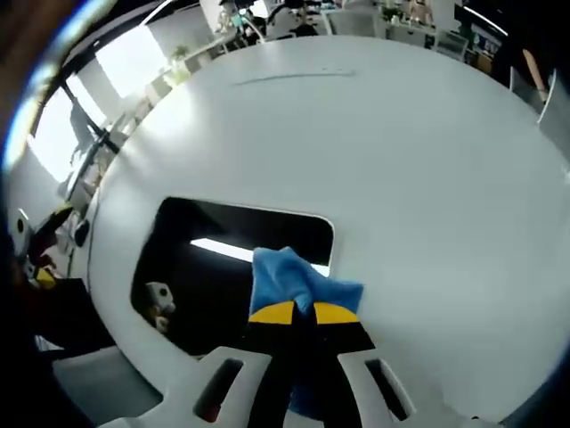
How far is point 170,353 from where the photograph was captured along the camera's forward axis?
0.13 meters

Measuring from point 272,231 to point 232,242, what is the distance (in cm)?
3.9

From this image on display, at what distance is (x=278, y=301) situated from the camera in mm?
113

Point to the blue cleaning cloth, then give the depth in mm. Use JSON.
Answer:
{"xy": [294, 276], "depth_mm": 115}

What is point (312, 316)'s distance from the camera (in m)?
0.10

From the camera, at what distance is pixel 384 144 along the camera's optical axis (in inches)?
7.35

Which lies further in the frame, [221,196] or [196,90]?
[196,90]

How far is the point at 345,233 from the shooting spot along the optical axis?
0.498ft

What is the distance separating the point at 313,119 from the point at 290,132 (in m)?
0.04

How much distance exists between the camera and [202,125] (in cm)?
28.6

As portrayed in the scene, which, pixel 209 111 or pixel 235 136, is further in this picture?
pixel 209 111

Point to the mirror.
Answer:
(205, 267)

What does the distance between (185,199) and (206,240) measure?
0.07m

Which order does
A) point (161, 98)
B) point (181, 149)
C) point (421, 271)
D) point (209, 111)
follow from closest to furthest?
point (421, 271) < point (181, 149) < point (209, 111) < point (161, 98)

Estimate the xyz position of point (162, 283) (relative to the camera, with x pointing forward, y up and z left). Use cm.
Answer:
(15.7, -7.0, 14.4)

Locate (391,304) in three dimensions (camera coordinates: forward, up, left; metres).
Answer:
(0.120, -0.065, -0.073)

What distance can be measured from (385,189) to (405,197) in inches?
0.85

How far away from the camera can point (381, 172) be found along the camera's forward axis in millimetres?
171

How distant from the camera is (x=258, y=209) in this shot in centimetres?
17.3
